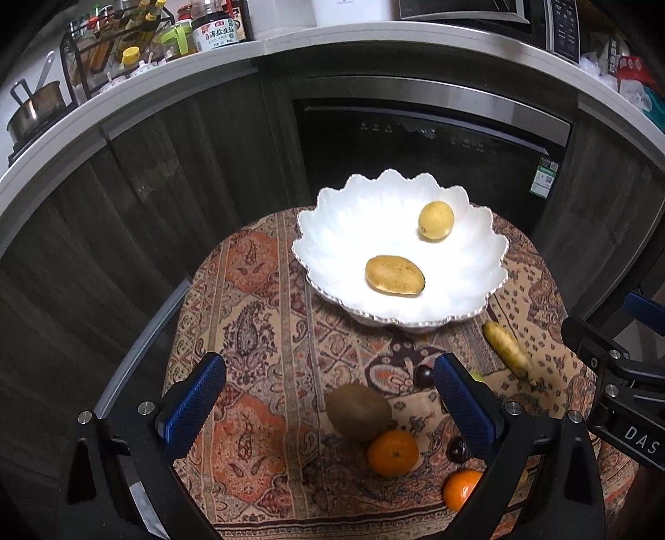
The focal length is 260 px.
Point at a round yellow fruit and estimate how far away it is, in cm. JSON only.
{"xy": [436, 219], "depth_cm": 33.8}
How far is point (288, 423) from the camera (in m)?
0.24
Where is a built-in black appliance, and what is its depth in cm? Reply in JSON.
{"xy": [432, 141], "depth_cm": 42.0}
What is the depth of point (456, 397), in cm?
8.1
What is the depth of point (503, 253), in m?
0.27
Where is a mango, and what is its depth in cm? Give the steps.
Pixel: (395, 275)
Edges: (364, 273), (424, 278)
Apparent size = sqrt((424 - 364)^2 + (278 - 273)^2) = 60 px
Actual size: about 7.5 cm
Depth = focal length * actual size / apparent size = 260 * 7.5 / 60 = 32.5 cm
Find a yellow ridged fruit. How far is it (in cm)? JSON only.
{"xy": [504, 347], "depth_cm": 23.7}
